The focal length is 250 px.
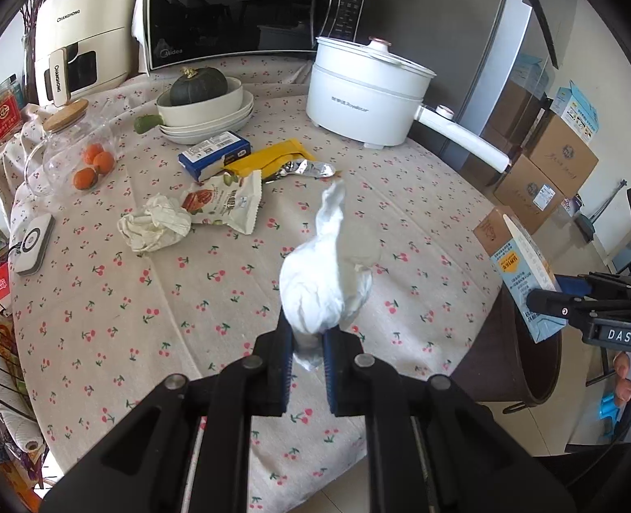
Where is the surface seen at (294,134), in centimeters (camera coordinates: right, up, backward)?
(-3.5, 21.4, -40.2)

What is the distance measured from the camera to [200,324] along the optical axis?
0.650 feet

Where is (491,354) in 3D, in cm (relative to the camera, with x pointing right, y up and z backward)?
(24.7, -13.8, -26.7)

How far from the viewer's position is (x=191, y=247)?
0.790 feet

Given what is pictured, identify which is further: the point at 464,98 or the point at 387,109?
the point at 464,98

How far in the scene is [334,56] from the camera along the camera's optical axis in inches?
12.20

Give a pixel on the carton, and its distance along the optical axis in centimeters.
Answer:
(521, 271), 14.9 centimeters

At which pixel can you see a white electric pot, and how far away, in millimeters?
(367, 104), 348 millimeters

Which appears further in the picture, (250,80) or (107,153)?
(250,80)

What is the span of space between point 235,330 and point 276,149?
243mm

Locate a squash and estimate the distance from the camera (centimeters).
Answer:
(199, 88), 28.9 centimeters

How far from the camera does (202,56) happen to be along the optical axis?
1.007 feet

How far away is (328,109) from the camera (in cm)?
38.3

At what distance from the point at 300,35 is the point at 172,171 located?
0.39 m

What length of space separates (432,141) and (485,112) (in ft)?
0.60

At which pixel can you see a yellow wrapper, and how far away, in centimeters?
(273, 157), 31.0 centimeters

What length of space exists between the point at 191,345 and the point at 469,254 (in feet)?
1.14

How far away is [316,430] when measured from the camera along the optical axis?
164 millimetres

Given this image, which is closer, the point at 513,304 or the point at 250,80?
the point at 513,304

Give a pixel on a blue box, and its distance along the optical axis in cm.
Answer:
(214, 153), 29.8 cm

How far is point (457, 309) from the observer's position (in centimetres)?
24.0

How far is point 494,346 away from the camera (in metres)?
0.26

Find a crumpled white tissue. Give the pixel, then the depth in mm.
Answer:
[326, 279], 101 mm
